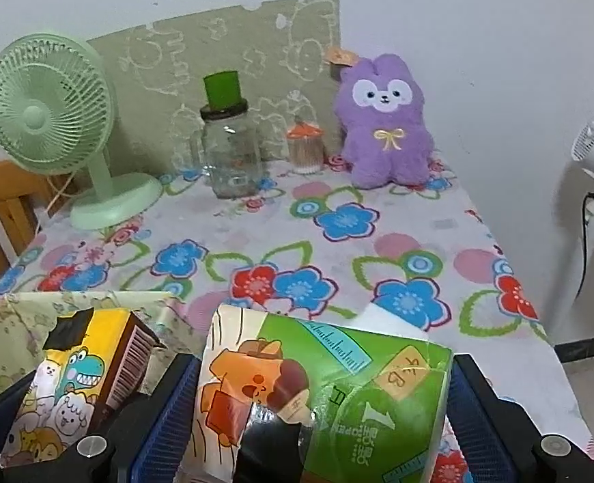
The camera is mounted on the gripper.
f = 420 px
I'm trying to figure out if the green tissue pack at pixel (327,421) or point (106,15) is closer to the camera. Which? green tissue pack at pixel (327,421)
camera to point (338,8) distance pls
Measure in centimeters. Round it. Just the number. 61
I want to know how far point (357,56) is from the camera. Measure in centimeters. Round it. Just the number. 64
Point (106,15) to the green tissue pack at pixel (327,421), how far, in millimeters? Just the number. 760
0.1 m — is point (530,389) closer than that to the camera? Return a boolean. False
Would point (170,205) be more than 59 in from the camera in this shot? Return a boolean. False
